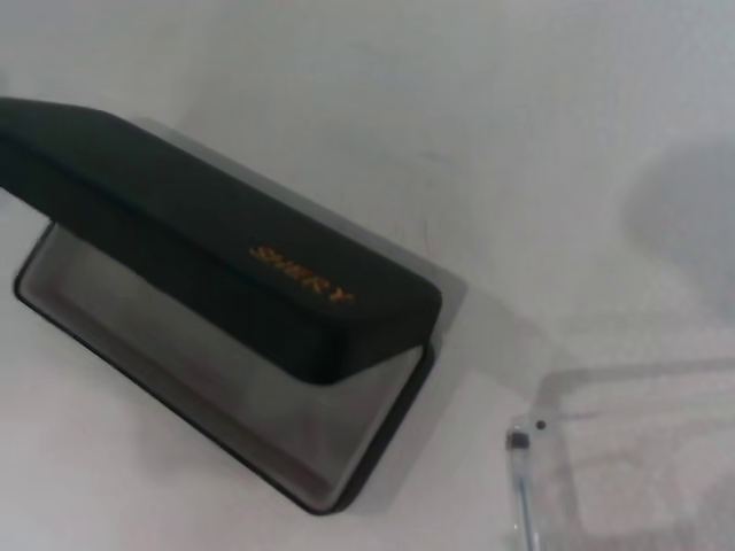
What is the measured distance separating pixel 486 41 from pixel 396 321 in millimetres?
120

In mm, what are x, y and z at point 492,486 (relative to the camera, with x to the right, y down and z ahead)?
(38, 67, 226)

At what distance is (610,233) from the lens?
231mm

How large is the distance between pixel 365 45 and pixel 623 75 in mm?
95

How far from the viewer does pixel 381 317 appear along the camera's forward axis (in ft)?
0.610

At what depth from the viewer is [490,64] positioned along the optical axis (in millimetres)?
253

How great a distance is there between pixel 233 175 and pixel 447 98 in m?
0.088

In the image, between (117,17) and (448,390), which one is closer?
(448,390)

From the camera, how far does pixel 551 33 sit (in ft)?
0.815

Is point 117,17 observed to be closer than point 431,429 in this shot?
No

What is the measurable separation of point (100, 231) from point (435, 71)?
13.3 cm

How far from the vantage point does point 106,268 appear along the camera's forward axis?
0.281 meters

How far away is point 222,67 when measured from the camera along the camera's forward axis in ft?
0.941

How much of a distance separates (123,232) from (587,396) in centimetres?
14.9

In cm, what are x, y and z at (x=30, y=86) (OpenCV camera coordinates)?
(-15.8, -8.8, 32.2)

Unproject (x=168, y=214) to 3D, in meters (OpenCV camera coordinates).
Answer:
(-0.058, -0.018, 0.195)

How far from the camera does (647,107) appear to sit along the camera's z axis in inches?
9.26

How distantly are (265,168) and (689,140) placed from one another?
151 mm

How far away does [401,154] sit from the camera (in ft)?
0.839

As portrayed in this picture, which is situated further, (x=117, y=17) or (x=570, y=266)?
(x=117, y=17)

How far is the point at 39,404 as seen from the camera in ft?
0.928
